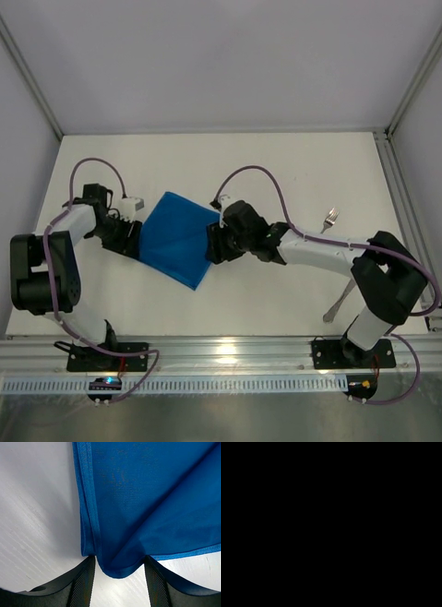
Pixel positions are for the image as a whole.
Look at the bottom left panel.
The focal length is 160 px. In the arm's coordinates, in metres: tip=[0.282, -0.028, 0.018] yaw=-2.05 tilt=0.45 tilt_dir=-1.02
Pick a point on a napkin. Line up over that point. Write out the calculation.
Napkin: at (155, 503)
Going straight down, the gripper lands at: (119, 559)
Offset right in the image ≈ 0.033 m
Offset up in the image ≈ 0.050 m
Image right, in the arm's axes = (cos(yaw), sin(yaw)) = (cos(-2.05), sin(-2.05)) = (-0.461, -0.887)
Image up, in the arm's axes = (-sin(yaw), cos(yaw)) = (0.887, -0.461)
Move = offset right * image right + offset up * image up = 0.033 * (-0.461, -0.887) + 0.050 * (0.887, -0.461) = (0.029, -0.052) m
New position = tip + move = (0.282, -0.028) + (0.029, -0.052) = (0.311, -0.080) m
Length of the move = sqrt(0.029^2 + (-0.052)^2) = 0.060 m
Lined up before the move (within 0.02 m)? 0.060 >= 0.02, so no
